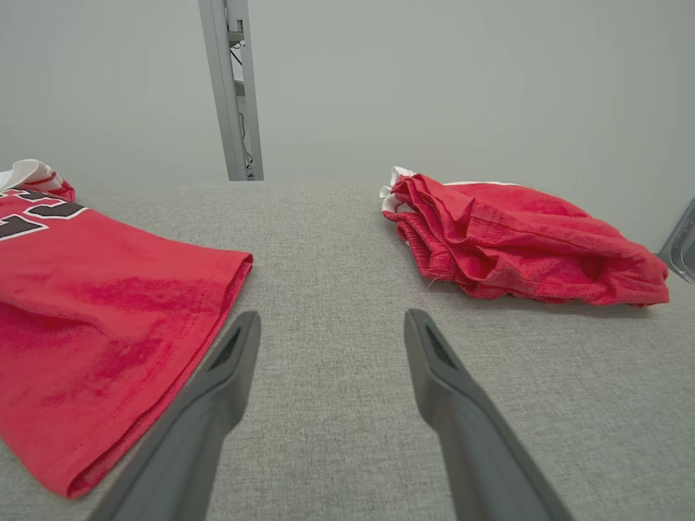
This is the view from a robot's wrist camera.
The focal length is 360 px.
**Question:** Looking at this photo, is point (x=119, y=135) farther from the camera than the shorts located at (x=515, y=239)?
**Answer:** Yes.

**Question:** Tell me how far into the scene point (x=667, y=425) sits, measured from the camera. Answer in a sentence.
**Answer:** That's 16.9 cm.

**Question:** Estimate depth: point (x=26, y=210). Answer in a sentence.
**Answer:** Its depth is about 23.2 cm.

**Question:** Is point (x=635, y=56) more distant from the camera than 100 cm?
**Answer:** No.

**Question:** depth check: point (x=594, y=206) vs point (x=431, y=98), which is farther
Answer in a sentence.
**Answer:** Point (x=594, y=206) is the farther one.

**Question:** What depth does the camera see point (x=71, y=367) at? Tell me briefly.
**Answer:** Close to 15.0 cm.

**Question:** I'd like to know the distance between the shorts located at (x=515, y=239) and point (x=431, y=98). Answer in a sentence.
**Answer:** It comes to 52.2 cm.

